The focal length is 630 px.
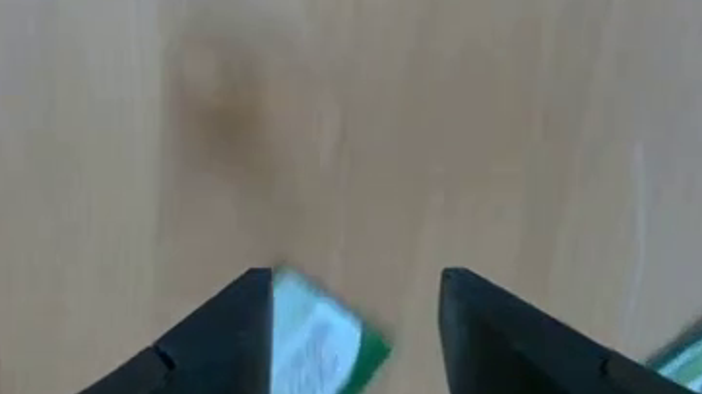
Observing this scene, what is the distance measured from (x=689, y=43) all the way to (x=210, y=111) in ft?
0.383

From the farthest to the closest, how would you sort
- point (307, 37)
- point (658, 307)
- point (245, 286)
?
1. point (658, 307)
2. point (307, 37)
3. point (245, 286)

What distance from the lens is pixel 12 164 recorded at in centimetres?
15.9

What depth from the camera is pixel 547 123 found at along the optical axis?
0.529 feet

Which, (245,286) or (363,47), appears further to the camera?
(363,47)

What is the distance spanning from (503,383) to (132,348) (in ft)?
0.410

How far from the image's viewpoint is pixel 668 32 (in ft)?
0.514

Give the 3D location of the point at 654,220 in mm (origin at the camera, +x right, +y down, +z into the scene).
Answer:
(76, 6, 168)

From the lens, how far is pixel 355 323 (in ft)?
0.567

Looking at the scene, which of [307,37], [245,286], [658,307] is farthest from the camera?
[658,307]

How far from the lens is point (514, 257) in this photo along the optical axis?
17.0 centimetres

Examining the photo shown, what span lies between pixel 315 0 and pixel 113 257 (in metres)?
0.087

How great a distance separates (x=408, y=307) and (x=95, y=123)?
0.316 ft

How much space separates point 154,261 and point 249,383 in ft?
0.311

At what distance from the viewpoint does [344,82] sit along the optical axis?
0.514 ft

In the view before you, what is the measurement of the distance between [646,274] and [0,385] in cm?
18.3

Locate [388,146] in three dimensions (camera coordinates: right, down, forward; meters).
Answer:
(0.009, -0.013, 0.161)

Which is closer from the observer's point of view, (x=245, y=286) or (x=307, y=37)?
(x=245, y=286)

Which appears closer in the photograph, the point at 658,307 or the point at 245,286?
the point at 245,286

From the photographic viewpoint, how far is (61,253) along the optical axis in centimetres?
16.6

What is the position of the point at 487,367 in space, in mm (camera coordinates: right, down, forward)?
(17, 22, 84)

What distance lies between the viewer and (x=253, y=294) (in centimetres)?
9.0

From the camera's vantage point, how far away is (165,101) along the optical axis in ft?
0.514
